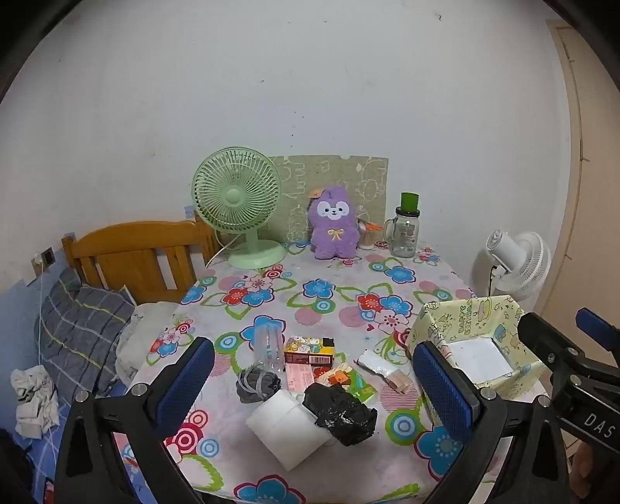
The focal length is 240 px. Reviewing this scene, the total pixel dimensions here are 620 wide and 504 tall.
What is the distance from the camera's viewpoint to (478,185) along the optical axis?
697 millimetres

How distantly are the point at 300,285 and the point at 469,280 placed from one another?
79.4 centimetres

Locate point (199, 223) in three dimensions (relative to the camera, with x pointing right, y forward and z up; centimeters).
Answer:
(-37.7, 72.2, 15.7)

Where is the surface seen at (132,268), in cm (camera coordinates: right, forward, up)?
(-76.0, 79.6, 0.9)

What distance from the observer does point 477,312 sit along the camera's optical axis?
0.325 m

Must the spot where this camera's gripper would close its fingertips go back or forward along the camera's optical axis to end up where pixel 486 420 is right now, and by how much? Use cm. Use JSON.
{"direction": "back", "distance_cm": 8.3}

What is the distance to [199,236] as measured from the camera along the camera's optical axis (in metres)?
0.742

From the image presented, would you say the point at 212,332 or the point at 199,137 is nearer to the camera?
the point at 212,332

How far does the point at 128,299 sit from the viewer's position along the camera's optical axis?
79.8 cm

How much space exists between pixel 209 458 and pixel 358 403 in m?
0.200

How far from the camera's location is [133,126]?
1.835 ft

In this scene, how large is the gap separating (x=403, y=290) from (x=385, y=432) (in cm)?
34.7

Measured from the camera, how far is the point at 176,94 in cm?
53.1

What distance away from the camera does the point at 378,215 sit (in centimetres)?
76.6

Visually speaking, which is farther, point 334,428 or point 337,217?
point 337,217

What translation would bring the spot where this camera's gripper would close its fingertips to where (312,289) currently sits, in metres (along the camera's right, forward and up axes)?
(-0.001, 0.412, -0.008)

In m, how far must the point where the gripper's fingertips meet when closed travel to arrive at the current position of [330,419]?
0.163

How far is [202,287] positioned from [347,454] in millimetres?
497

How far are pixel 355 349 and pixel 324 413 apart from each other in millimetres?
158

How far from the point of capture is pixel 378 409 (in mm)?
276

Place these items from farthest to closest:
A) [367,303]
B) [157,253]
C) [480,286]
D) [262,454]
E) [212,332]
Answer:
[480,286] > [157,253] > [367,303] > [212,332] > [262,454]

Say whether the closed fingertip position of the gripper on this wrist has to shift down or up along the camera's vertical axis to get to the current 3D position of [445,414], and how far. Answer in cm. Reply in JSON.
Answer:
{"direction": "down", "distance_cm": 1.7}

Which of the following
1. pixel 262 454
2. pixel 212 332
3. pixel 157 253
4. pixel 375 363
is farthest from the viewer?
pixel 157 253

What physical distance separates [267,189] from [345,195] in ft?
0.905

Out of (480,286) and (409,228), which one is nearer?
(409,228)

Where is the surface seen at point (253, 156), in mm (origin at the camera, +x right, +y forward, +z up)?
(-132, 478, 256)

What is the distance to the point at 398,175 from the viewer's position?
69.9 centimetres
